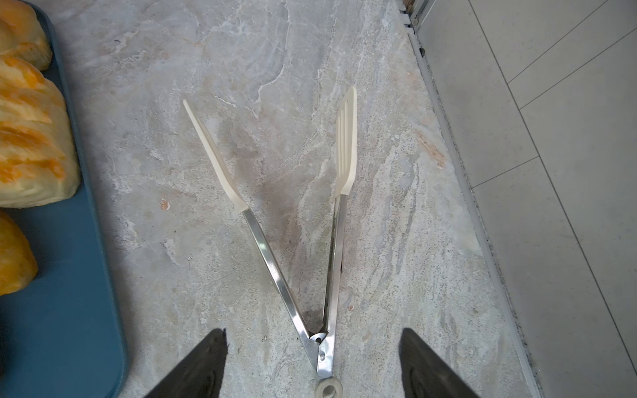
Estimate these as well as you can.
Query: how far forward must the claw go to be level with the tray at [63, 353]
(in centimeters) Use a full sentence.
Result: For the fingertips to be even with the tray at [63, 353], the arm must advance 4.5 cm.
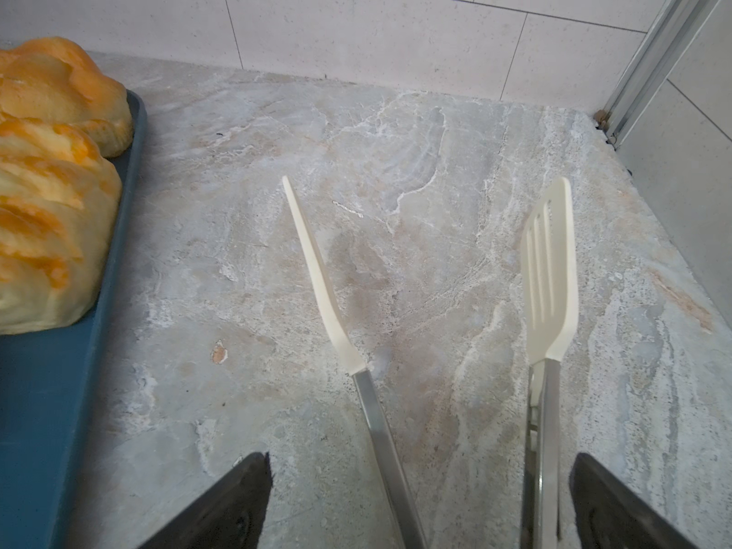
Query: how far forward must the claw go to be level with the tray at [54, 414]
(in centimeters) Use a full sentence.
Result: For the fingertips to be even with the tray at [54, 414], the arm must advance 4.0 cm.
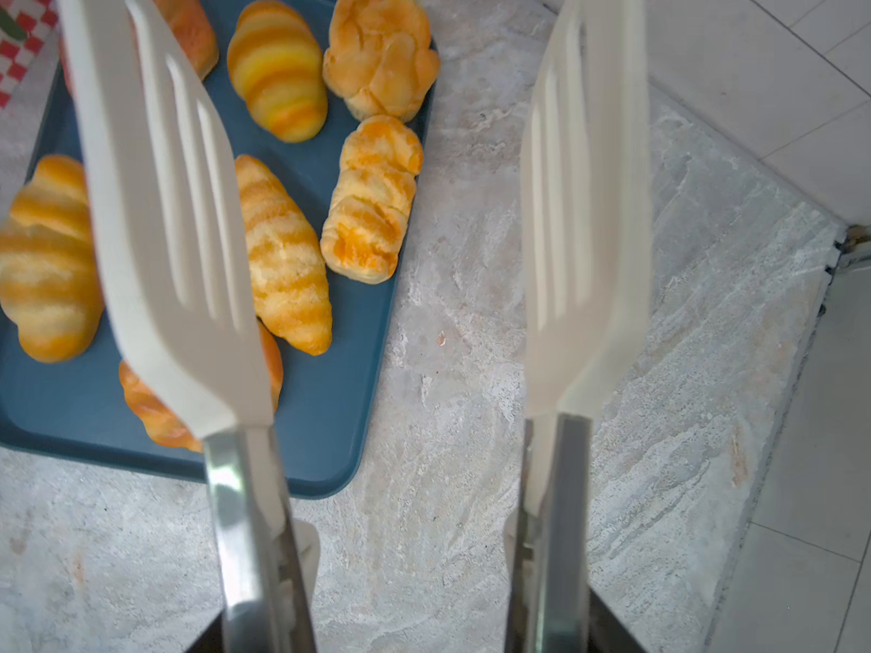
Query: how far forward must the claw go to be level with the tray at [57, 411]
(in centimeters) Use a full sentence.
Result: For the fingertips to be even with the tray at [57, 411], the arm must advance 16.1 cm.
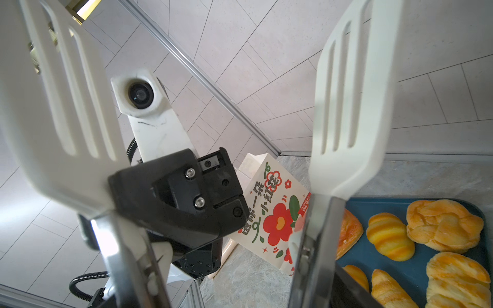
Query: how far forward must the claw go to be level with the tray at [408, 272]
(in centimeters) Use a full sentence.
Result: For the fingertips to be even with the tray at [408, 272], the arm must advance 13.5 cm.
